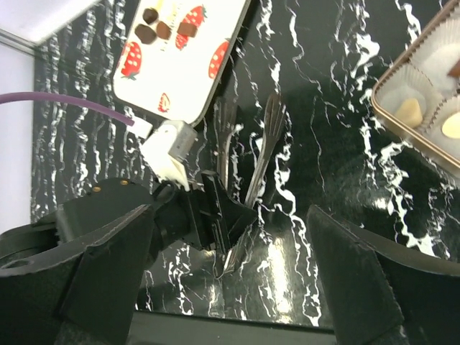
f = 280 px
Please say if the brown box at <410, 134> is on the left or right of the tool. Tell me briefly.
I'd say right.

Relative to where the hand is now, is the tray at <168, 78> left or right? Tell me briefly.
I'd say left.

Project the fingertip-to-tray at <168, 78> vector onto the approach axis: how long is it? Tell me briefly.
The tray at <168, 78> is 0.399 m ahead.

